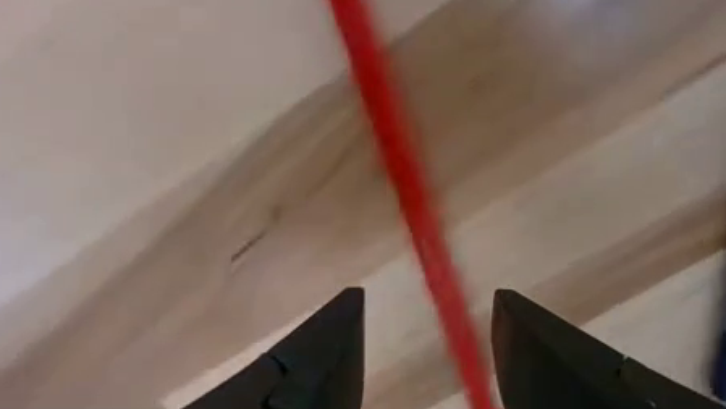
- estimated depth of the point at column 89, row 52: 4.4 inches
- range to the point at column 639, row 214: 4.8 inches
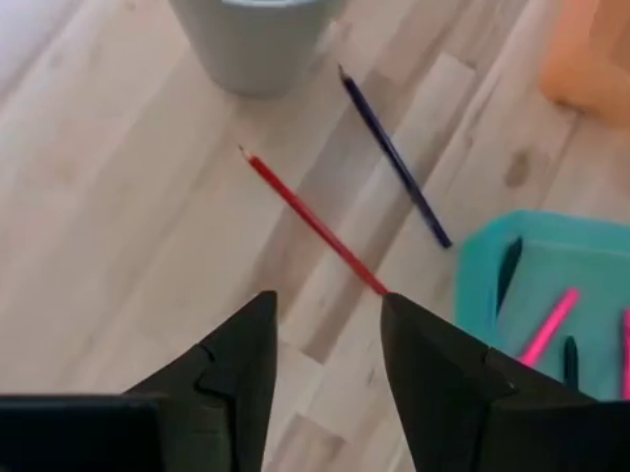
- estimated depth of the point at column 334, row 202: 13.4 inches
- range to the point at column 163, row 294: 12.4 inches
